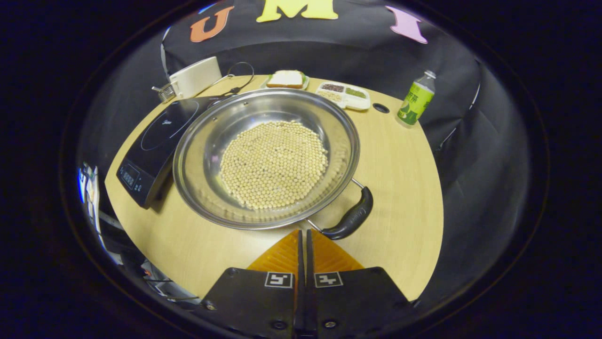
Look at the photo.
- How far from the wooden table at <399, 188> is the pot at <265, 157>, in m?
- roughly 0.240 m
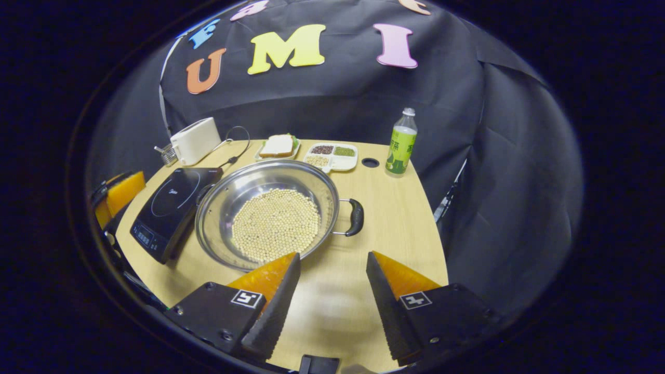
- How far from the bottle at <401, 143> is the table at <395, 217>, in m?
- roughly 0.203 m
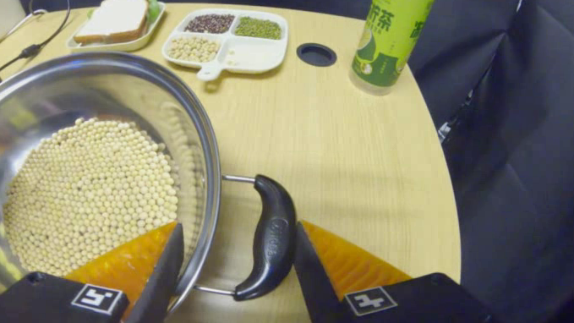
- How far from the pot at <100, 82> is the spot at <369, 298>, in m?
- roughly 0.265 m
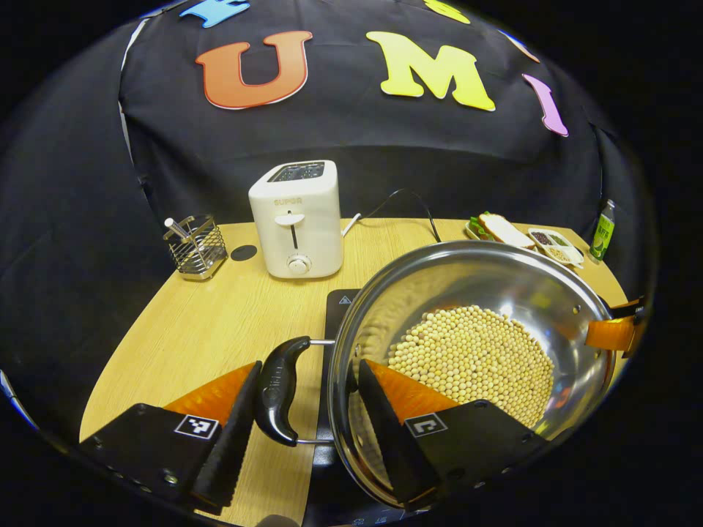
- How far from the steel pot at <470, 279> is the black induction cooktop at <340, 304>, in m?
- roughly 0.143 m
